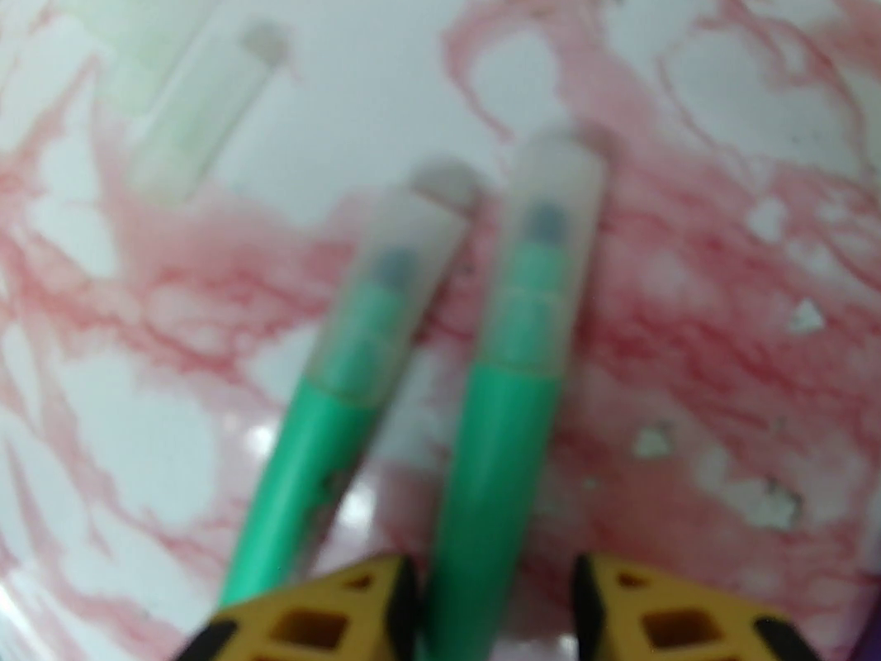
How far do the arm's fingertips sit from the green pen near <495, 442> (centimeters)?
Answer:
3.0 centimetres
